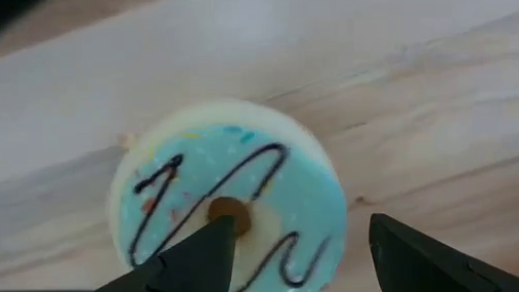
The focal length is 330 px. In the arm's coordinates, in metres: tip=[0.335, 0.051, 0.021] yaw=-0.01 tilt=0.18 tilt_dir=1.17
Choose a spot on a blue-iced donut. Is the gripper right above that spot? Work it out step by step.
Blue-iced donut: pixel (227, 150)
Going straight down, the gripper lands at: (304, 229)
Error right in the image ~ -0.025 m
Error up in the image ~ 0.027 m
Image right, in the arm's axes = (cos(yaw), sin(yaw)) = (cos(-0.01), sin(-0.01)) = (1.000, -0.010)
Image up, in the arm's axes = (-sin(yaw), cos(yaw)) = (0.010, 1.000)
Move = error right * image right + error up * image up = -0.025 * (1.000, -0.010) + 0.027 * (0.010, 1.000) = (-0.025, 0.027) m
Target = tip + move = (0.335, 0.051) + (-0.025, 0.027) = (0.310, 0.078) m
Distance to move = sqrt((-0.025)**2 + 0.027**2) = 0.037 m
Lined up (within 0.02 m)? 0.037 >= 0.02, so no
